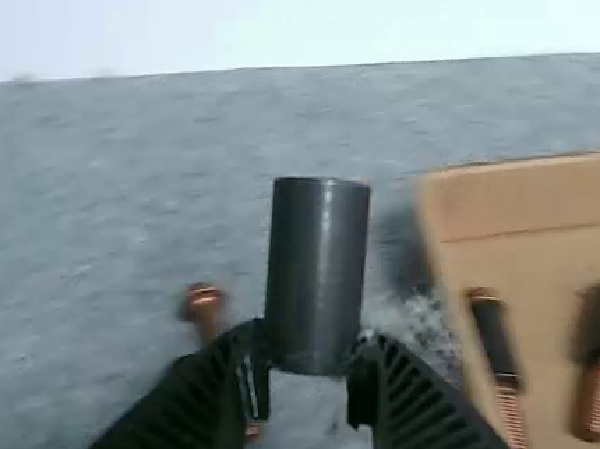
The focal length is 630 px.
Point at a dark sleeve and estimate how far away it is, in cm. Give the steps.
Position in the image: (316, 269)
Endpoints: (309, 374), (322, 179)
Span in pixels = √((322 - 309)² + (374 - 179)²) = 195 px
Real span ≈ 3.7 cm
Distance from the camera = focal length × real span / span in pixels = 630 × 3.7 / 195 = 12.0 cm
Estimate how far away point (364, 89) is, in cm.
41.6
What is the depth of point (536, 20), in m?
0.43
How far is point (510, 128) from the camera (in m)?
0.37
